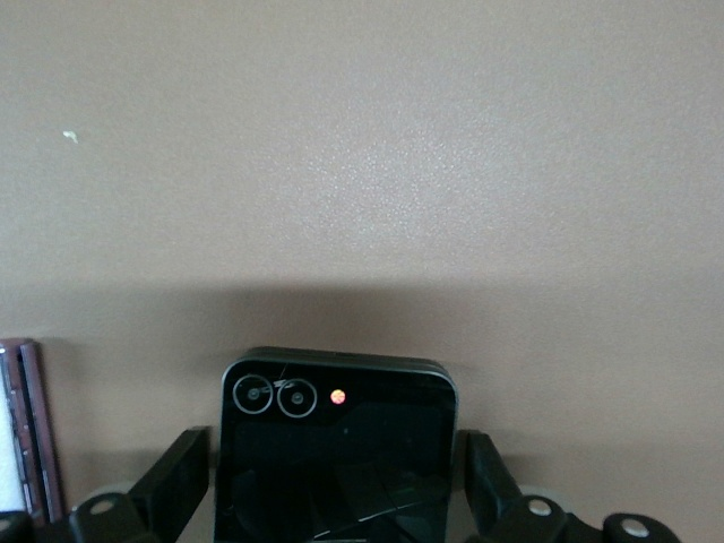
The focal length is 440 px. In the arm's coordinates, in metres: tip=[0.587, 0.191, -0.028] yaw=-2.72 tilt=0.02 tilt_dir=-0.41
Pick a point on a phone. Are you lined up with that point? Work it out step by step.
Phone: at (335, 451)
Where the gripper would land: (338, 442)
Error right in the picture ~ 0.002 m
Error up in the picture ~ 0.011 m, after correcting for the viewing angle (in raw pixels, the point is below the landing spot)
Picture right, in the arm's axes = (cos(yaw), sin(yaw)) = (cos(-2.72), sin(-2.72)) = (-0.912, -0.409)
Picture up, in the arm's axes = (-sin(yaw), cos(yaw)) = (0.409, -0.912)
Move = error right * picture right + error up * picture up = 0.002 * (-0.912, -0.409) + 0.011 * (0.409, -0.912) = (0.003, -0.011) m
New position = tip + move = (0.587, 0.191) + (0.003, -0.011) = (0.590, 0.180) m
Length of the move = sqrt(0.003**2 + (-0.011)**2) = 0.011 m
Lined up (within 0.02 m)? 0.011 < 0.02, so yes
